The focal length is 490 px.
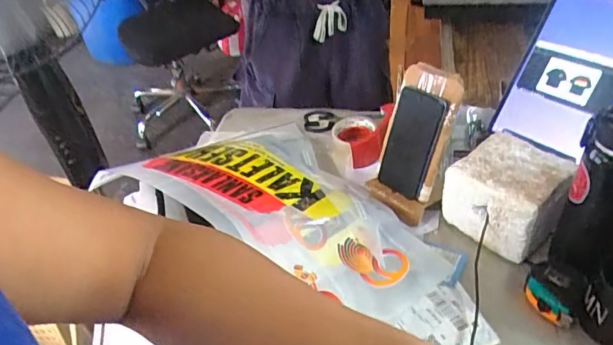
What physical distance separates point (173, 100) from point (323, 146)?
187.1 centimetres

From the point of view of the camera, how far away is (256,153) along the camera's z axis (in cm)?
82.4

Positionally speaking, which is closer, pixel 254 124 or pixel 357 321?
pixel 357 321

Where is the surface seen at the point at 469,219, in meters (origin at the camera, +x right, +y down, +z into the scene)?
(0.259, 0.074, 0.770)

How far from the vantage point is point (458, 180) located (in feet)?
2.43

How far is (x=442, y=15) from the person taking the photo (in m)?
1.39

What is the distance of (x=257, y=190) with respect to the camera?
72.6 centimetres

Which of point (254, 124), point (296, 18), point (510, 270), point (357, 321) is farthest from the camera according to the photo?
point (296, 18)

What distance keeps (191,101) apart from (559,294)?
226.4 cm

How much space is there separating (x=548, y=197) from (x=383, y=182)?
26.1cm

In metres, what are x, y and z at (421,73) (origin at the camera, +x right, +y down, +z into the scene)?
(0.175, -0.150, 0.739)

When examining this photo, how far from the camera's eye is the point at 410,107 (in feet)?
2.55

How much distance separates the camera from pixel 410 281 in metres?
0.71

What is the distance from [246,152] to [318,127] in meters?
0.28

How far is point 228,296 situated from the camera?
1.033ft

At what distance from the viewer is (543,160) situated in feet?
2.39

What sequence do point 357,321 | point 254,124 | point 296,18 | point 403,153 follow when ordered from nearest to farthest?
point 357,321, point 403,153, point 254,124, point 296,18

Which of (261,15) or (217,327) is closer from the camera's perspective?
(217,327)

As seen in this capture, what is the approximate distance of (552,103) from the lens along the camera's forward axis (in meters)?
0.77

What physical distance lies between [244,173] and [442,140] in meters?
0.31

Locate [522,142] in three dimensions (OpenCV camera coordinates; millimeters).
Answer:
(345, -47, 776)

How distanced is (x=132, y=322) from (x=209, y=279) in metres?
0.08

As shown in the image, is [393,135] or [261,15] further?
[261,15]
